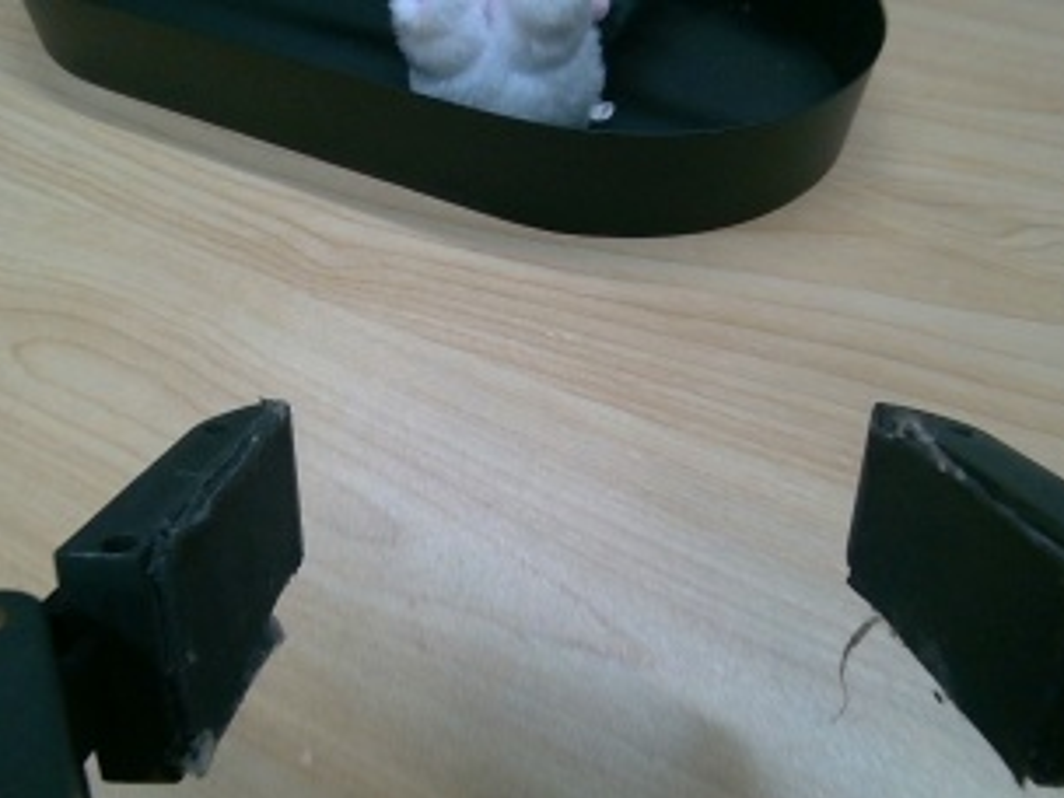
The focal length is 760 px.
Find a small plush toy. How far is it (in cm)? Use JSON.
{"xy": [502, 54], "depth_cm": 18.7}
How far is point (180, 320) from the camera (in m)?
0.179
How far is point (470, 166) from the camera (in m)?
0.196
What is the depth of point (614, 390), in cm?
16.6
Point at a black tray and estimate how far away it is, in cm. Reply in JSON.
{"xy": [740, 75], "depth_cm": 24.8}
